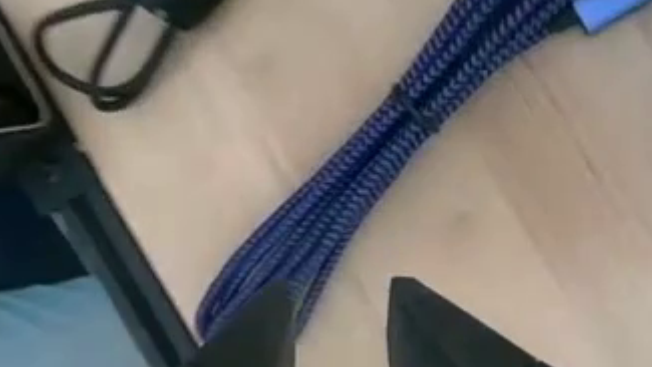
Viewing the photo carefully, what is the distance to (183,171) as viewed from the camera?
0.195m

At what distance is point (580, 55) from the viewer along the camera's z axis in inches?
6.44

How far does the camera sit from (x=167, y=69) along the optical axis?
19.1 cm

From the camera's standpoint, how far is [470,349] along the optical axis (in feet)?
0.259

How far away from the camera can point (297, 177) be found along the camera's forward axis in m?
0.186

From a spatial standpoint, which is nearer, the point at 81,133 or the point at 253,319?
the point at 253,319

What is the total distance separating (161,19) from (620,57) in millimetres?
117

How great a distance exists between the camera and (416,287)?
10.0 cm

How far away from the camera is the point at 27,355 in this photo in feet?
1.715

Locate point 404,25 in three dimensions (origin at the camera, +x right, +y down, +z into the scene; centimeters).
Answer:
(2.0, -4.1, 17.2)

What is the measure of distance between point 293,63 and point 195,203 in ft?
0.171

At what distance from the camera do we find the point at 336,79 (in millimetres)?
179

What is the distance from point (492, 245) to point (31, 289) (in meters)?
0.504

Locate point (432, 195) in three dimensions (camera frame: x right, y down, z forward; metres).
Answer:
(0.028, 0.003, 0.177)

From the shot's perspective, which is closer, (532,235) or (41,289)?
(532,235)

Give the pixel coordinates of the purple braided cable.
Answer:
(450, 91)

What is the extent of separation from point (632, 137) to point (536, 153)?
2.2 centimetres

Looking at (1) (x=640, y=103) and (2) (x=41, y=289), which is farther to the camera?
(2) (x=41, y=289)
